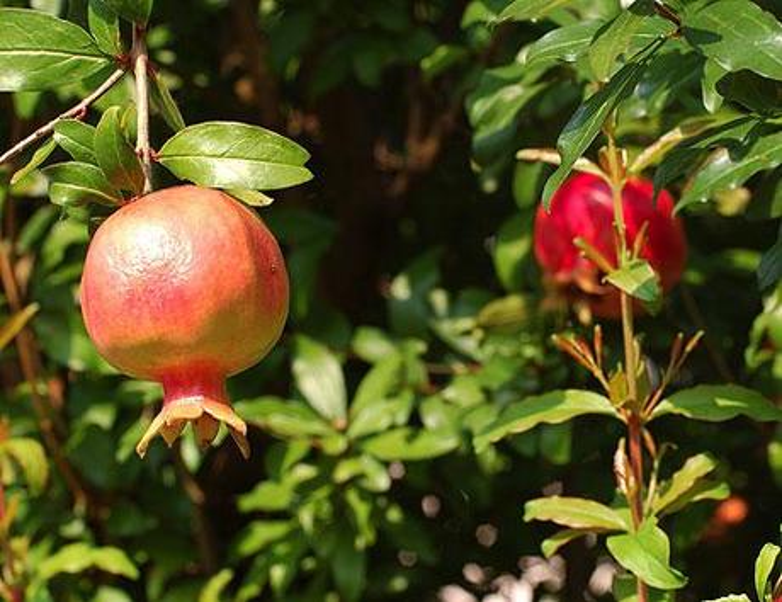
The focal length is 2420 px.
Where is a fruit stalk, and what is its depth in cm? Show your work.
Pixel: (141, 102)
Edge pixels: (136, 24), (147, 193)
Size in pixels = sqrt((147 - 136)^2 + (193 - 24)^2) = 169 px
Real size: about 6.2 cm
Depth = focal length * real size / size in pixels = 2420 * 6.2 / 169 = 88.8 cm
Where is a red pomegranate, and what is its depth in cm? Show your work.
Pixel: (184, 301)
Edge pixels: (174, 189), (204, 444)
Size in pixels = sqrt((204 - 174)^2 + (444 - 189)^2) = 257 px
Real size: about 9.0 cm
Depth = focal length * real size / size in pixels = 2420 * 9.0 / 257 = 84.7 cm
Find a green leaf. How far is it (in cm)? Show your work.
Pixel: (594, 118)
Edge pixels: (543, 204), (651, 43)
Size in pixels = sqrt((651 - 543)^2 + (204 - 43)^2) = 194 px
Real size: about 7.3 cm
Depth = focal length * real size / size in pixels = 2420 * 7.3 / 194 = 91.1 cm
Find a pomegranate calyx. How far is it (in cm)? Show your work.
Pixel: (199, 422)
Edge pixels: (150, 424), (245, 424)
Size in pixels = 245 - 150 = 95 px
Real size: about 3.5 cm
Depth = focal length * real size / size in pixels = 2420 * 3.5 / 95 = 89.2 cm
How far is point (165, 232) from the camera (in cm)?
84.5
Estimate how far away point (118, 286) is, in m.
0.846
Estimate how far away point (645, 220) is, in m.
1.150
